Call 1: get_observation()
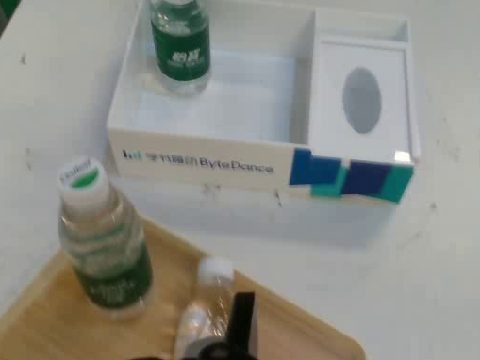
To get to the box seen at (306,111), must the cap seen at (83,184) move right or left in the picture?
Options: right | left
right

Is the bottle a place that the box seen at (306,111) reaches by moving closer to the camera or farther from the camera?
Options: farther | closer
closer

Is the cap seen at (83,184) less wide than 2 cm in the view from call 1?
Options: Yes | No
No

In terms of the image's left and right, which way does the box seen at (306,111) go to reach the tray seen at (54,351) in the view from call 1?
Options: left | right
left

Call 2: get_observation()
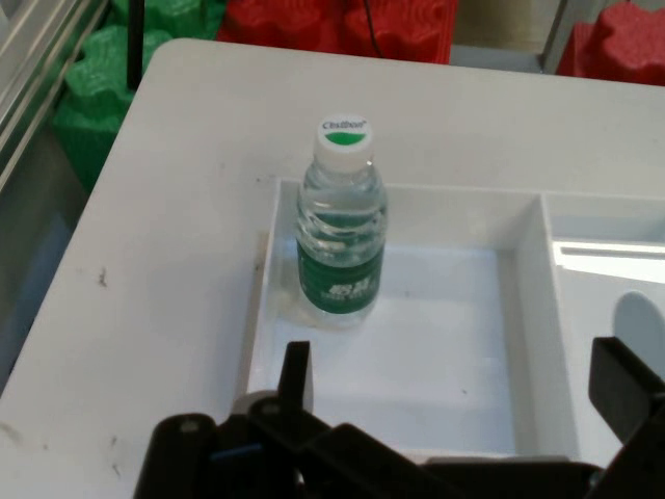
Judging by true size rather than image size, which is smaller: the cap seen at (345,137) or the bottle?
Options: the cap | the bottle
the cap

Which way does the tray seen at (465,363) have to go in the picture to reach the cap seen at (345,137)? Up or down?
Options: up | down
up

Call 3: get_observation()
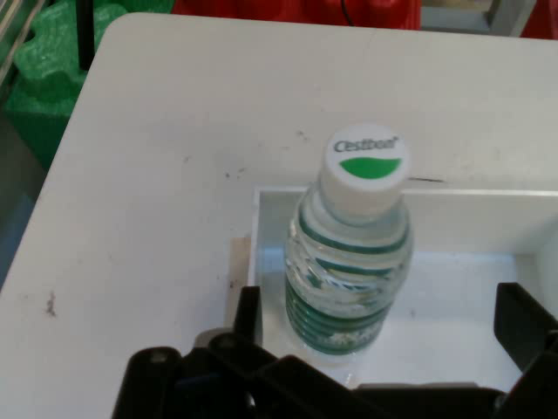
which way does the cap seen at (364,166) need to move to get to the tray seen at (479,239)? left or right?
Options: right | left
right

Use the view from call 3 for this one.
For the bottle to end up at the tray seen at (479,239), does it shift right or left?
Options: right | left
right

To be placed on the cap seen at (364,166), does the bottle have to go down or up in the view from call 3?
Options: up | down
up

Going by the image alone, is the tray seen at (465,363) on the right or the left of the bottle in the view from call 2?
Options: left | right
right

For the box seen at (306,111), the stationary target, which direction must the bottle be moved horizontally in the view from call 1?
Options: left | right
right

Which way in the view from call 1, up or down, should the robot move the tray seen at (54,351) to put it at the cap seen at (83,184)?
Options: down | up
up

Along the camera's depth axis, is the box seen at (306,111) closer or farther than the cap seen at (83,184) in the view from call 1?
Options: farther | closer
farther

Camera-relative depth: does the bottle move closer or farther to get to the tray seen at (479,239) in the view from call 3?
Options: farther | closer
farther

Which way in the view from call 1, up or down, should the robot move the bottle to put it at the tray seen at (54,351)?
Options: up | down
down

